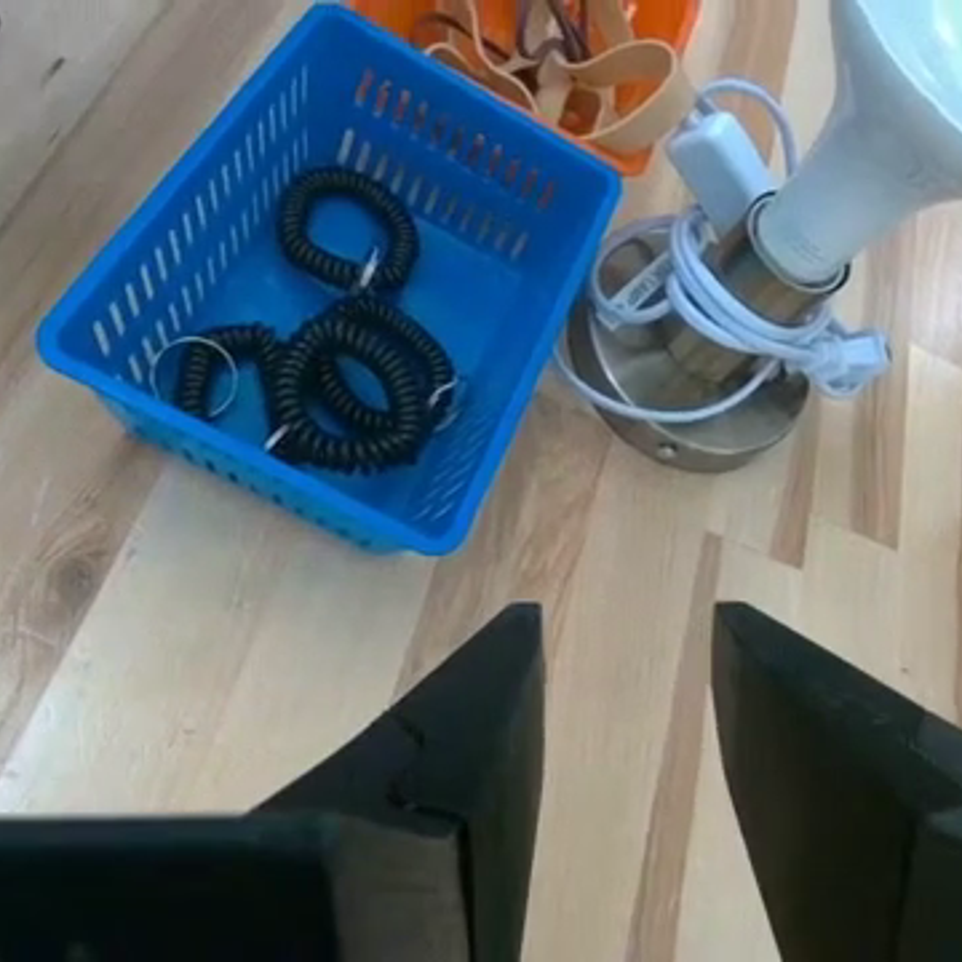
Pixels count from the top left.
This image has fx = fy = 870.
forward gap from fingertips along the gripper's axis to the blue basket at <348, 102>: 22.3 cm
Wrist-cam up/down from the tool axis toward the blue basket at <348, 102>: Up
the blue basket at <348, 102> side relative to gripper (left/right): Left
